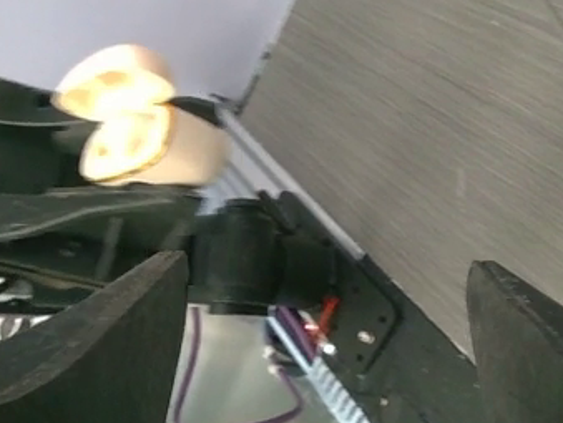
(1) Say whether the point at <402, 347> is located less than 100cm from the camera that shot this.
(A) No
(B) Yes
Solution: B
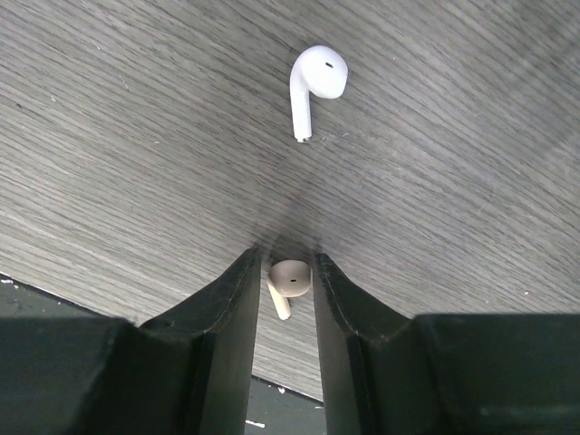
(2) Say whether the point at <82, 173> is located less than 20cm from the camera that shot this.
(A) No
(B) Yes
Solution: B
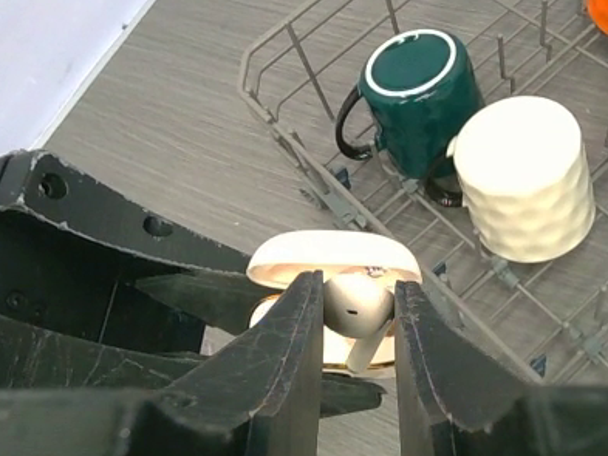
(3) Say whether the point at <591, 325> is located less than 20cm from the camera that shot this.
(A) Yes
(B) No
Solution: B
